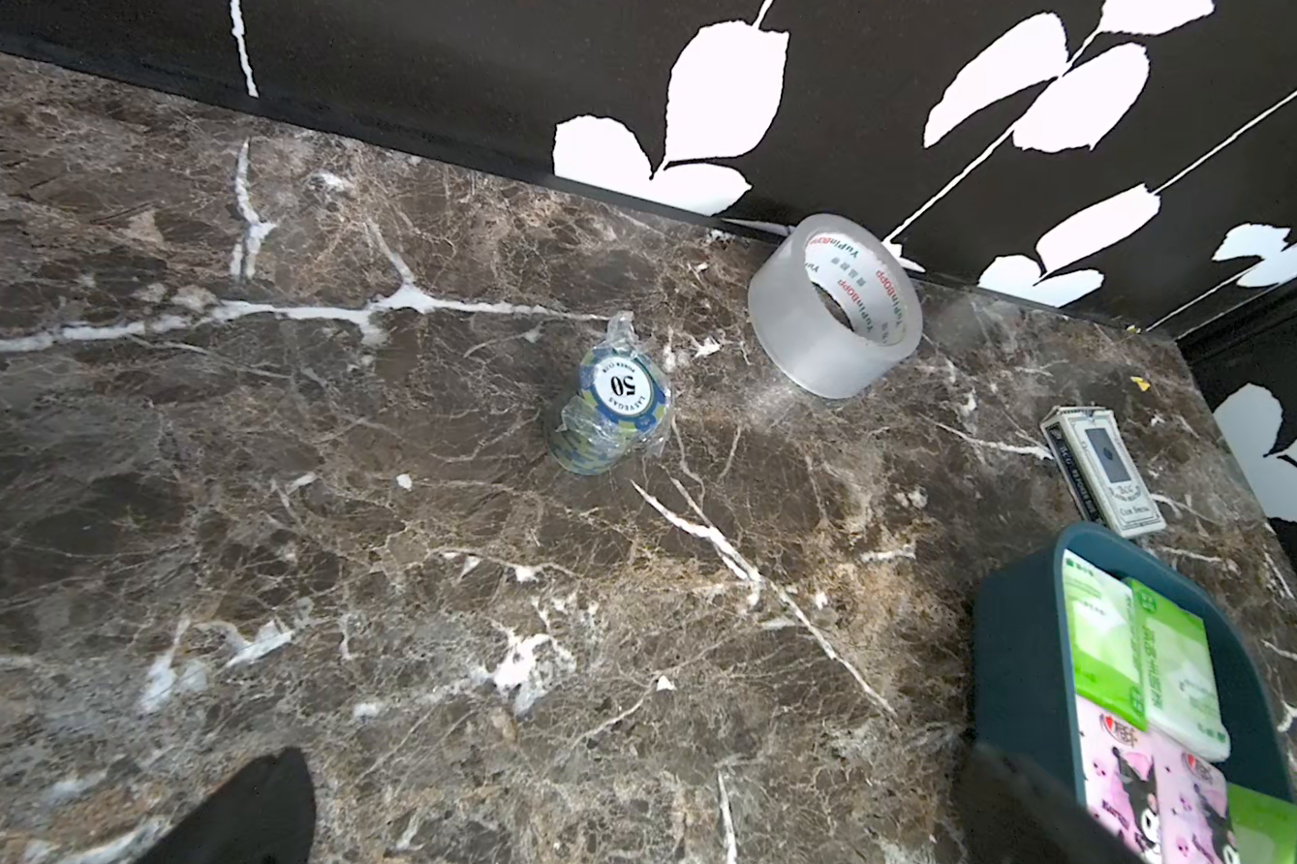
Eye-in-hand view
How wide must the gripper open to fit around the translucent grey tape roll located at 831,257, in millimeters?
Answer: 91 mm
